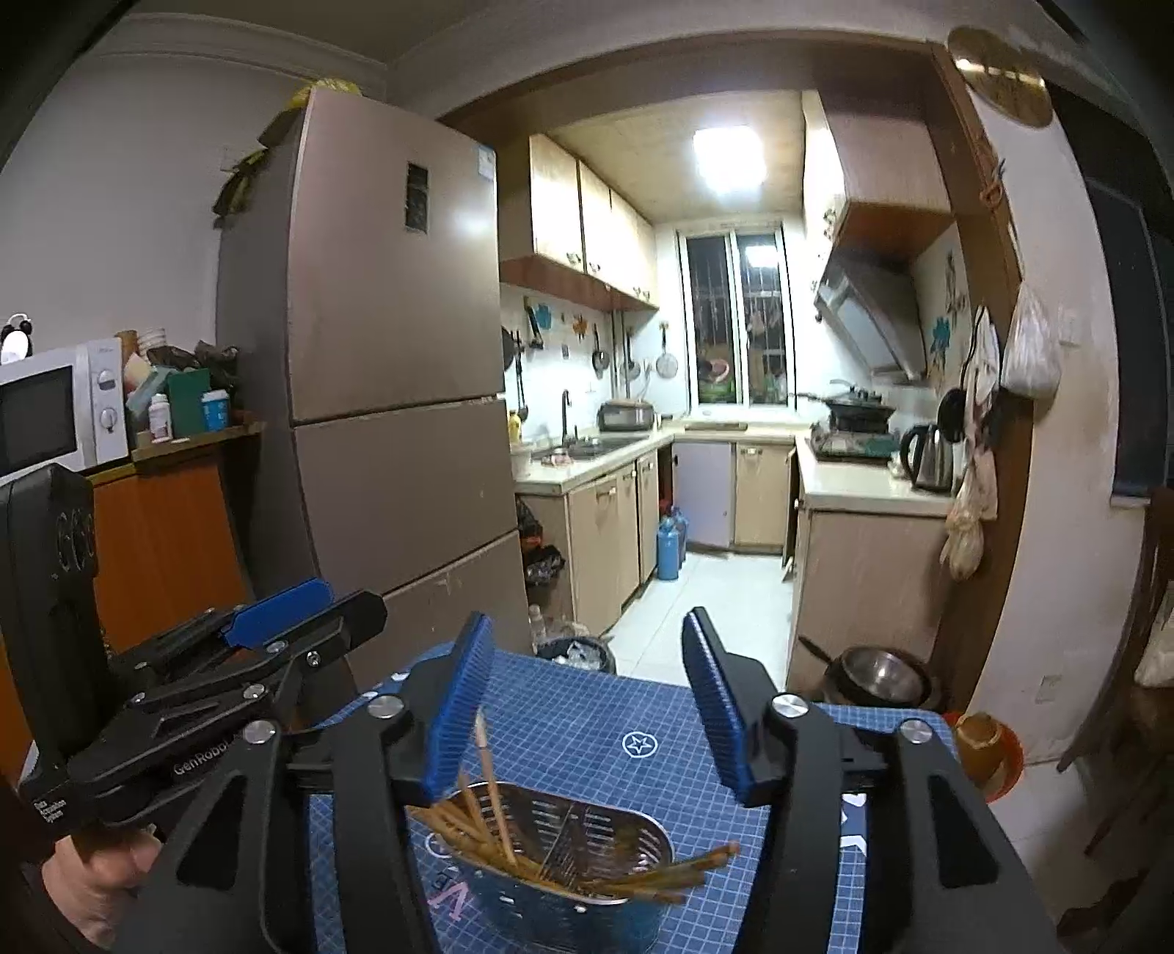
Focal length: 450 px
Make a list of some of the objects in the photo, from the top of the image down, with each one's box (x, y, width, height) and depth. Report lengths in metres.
- large refrigerator: [216, 89, 314, 599]; 0.694 m
- range hood: [815, 250, 112, 132]; 1.428 m
- electric kettle: [900, 423, 54, 71]; 1.124 m
- gas stove: [810, 423, 90, 42]; 1.649 m
- white plastic bag: [940, 466, 45, 116]; 0.848 m
- blue water bottle: [657, 517, 23, 63]; 2.536 m
- black frying pan: [798, 636, 140, 72]; 1.106 m
- wooden chopstick: [610, 842, 130, 42]; 0.141 m

